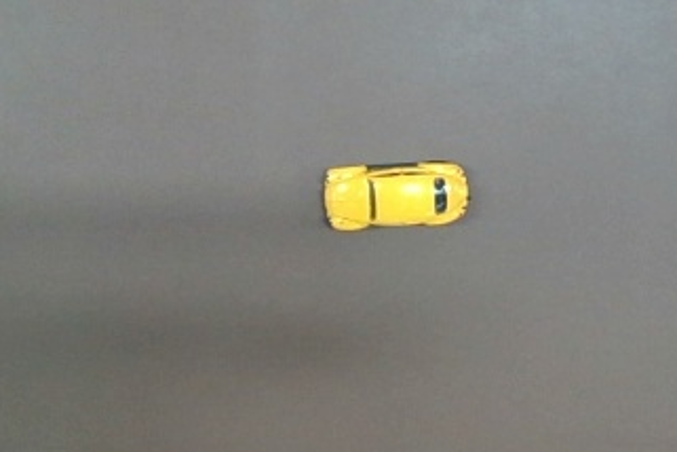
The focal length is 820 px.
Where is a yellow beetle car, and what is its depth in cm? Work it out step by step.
Position in the image: (427, 193)
Opposite edges: (325, 199), (468, 191)
Span in the image = sqrt((468 - 325)^2 + (199 - 191)^2) = 143 px
Physical span ≈ 10.4 cm
Depth = focal length * physical span / span in the image = 820 * 10.4 / 143 = 59.6 cm
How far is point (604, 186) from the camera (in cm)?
61.9
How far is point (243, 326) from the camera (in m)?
0.65
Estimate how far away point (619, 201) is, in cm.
62.0
